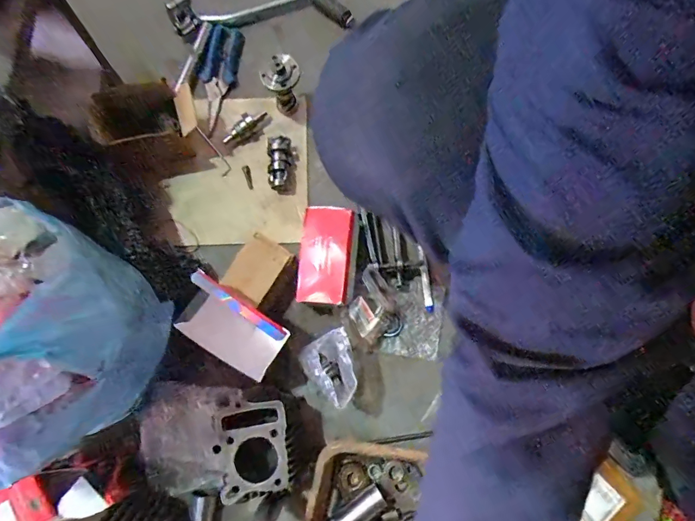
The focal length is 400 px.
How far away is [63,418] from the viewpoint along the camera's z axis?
308mm

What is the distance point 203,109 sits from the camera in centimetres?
60.9

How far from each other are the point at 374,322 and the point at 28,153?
1.414ft

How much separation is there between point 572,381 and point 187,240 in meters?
0.515

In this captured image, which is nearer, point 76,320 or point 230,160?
point 76,320

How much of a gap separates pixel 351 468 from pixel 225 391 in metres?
0.192

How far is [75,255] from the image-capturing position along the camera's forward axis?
1.153ft

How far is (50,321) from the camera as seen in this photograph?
0.268m

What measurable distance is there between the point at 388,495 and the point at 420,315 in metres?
0.234

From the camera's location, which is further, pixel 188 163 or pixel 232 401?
pixel 188 163

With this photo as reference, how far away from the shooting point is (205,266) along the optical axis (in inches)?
22.21

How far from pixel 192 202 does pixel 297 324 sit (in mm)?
236

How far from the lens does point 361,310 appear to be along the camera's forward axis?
521 millimetres

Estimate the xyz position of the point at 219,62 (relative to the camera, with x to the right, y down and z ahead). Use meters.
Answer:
(-0.201, -0.311, 0.632)

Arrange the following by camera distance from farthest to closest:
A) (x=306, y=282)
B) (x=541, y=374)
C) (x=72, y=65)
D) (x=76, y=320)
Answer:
(x=72, y=65) > (x=306, y=282) > (x=76, y=320) > (x=541, y=374)

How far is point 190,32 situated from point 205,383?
53.8 centimetres

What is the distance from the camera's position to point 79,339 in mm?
283

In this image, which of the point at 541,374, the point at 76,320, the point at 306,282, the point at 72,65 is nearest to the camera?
the point at 541,374

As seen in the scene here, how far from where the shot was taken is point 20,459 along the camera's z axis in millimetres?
283

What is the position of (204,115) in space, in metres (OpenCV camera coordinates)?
(-0.218, -0.222, 0.614)

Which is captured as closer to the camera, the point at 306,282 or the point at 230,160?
the point at 306,282

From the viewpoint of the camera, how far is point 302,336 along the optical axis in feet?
1.884

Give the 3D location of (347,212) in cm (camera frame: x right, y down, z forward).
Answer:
(0.0, -6.3, 52.6)
